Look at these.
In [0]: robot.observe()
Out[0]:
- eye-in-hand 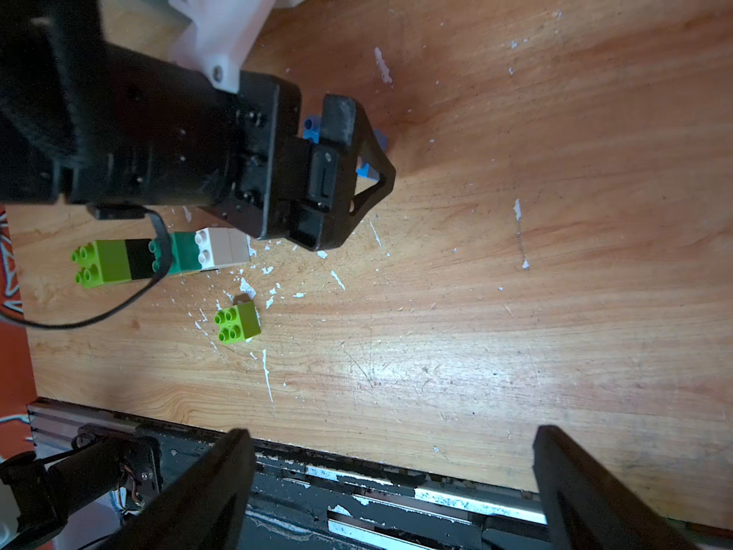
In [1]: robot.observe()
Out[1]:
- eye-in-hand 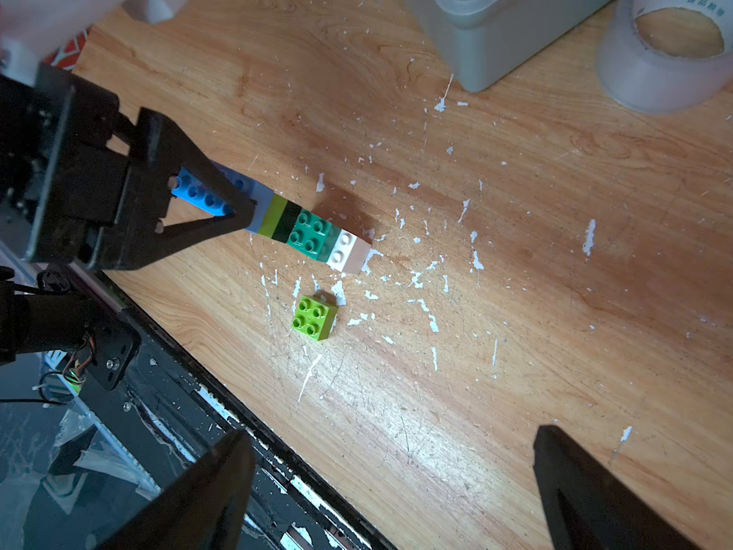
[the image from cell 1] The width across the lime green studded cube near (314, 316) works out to 37 millimetres.
